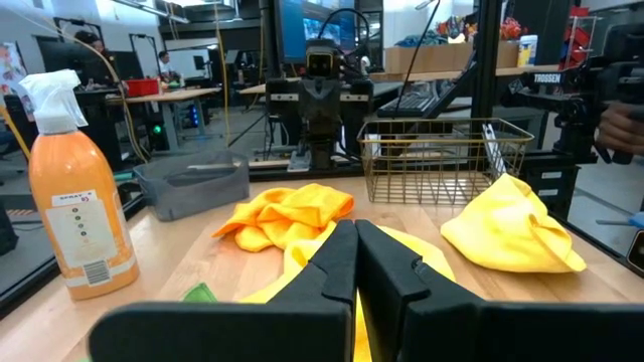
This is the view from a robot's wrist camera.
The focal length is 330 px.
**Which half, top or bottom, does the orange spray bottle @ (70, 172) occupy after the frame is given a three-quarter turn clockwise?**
bottom

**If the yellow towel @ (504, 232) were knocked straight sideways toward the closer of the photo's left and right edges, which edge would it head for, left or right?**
right

